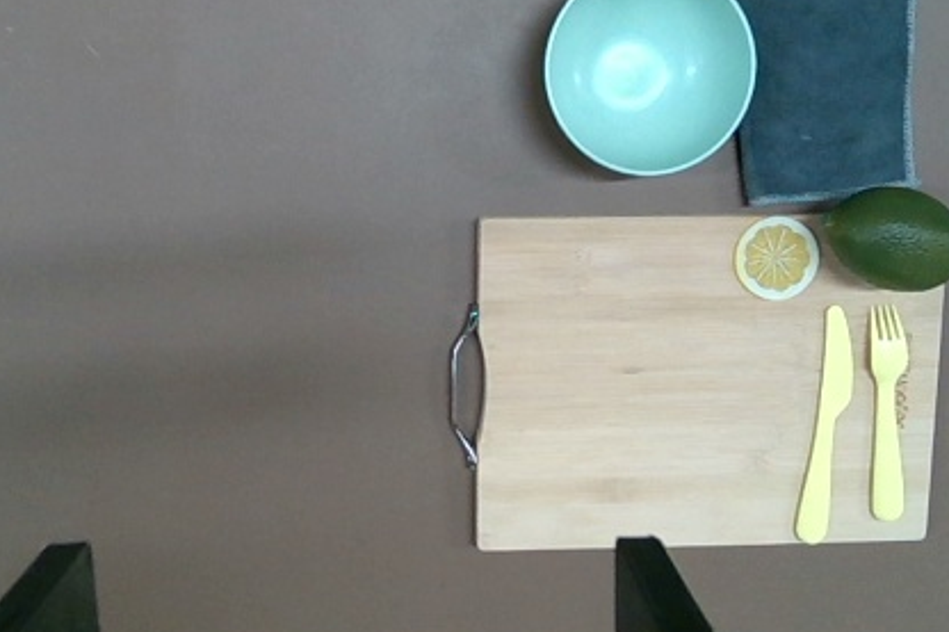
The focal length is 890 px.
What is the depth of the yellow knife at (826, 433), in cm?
64.6
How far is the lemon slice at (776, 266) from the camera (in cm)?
61.1
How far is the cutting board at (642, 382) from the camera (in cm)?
63.8
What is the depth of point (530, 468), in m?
0.619
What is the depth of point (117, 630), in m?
0.627
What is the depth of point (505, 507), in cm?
62.2
